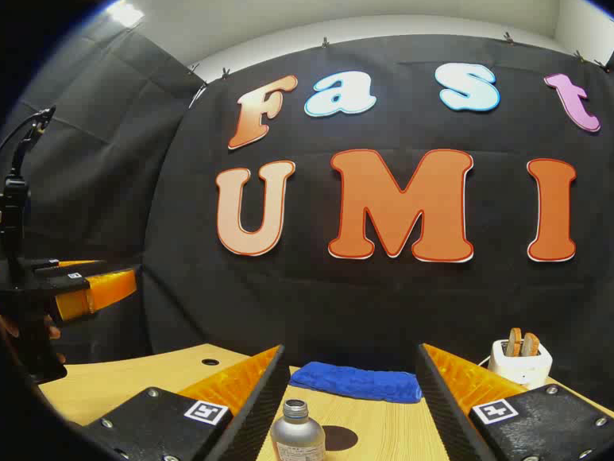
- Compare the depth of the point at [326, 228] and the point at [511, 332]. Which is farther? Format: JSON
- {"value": "point at [326, 228]"}
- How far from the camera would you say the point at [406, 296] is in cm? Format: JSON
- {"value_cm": 51.6}
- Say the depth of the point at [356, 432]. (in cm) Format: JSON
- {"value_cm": 30.9}
